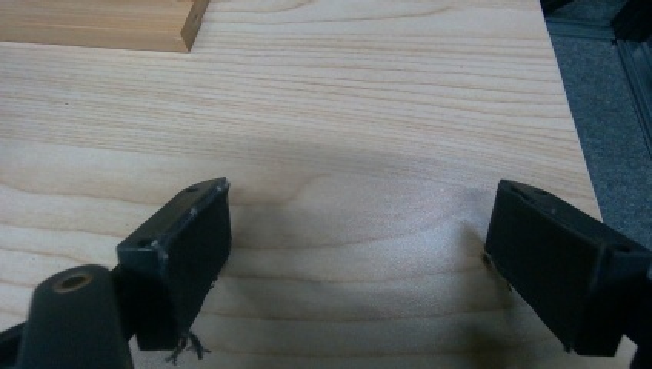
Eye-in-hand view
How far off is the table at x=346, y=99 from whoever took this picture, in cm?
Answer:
13.0
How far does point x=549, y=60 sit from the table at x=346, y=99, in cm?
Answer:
8.9
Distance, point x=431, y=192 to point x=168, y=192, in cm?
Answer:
8.8
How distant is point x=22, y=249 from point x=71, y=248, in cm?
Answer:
1.5
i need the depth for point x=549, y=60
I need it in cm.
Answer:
14.0
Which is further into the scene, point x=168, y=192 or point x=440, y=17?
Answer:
point x=440, y=17
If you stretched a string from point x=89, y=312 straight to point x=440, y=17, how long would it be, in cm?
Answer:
16.6
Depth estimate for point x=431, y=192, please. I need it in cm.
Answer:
11.1
